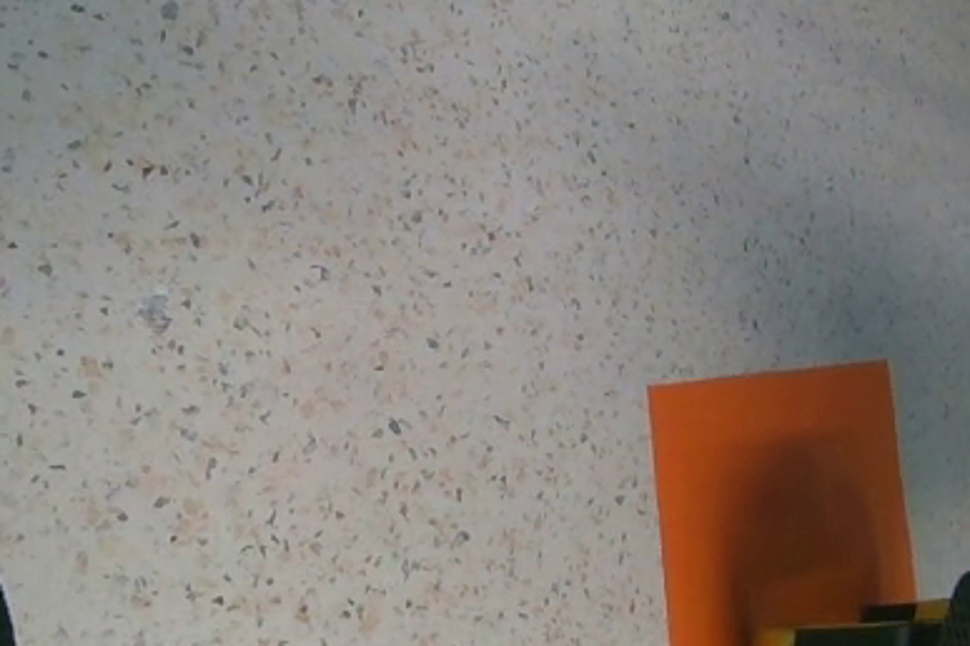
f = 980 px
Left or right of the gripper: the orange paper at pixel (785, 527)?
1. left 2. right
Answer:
2. right
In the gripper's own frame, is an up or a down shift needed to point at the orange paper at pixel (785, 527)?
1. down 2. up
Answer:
1. down
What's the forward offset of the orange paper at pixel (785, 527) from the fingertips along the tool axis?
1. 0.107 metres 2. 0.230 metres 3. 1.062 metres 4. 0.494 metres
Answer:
2. 0.230 metres
